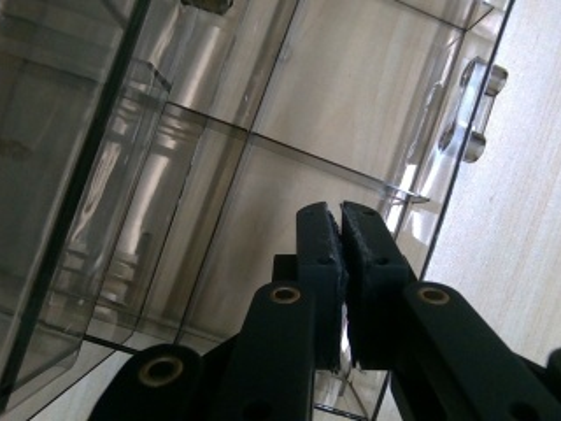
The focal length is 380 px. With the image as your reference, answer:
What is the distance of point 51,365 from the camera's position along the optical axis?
90 millimetres

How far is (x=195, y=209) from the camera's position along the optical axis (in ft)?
0.469

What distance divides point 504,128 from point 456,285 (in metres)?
0.065

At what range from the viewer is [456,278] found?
144 millimetres

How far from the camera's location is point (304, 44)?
0.144 m

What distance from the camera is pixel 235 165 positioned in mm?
143

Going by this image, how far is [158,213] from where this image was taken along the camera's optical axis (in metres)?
0.142

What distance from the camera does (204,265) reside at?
0.143 m

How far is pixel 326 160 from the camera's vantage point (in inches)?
5.64

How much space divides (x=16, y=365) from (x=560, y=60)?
0.200 meters

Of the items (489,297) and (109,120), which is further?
(489,297)

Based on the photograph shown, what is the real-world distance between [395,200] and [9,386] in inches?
4.89

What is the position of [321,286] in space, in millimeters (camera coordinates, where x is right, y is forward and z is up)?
(9, 78, -16)

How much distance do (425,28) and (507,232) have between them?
0.086 m

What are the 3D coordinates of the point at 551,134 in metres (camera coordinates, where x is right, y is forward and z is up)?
(0.109, 0.146, 0.031)

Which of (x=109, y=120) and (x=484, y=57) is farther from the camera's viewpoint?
(x=484, y=57)
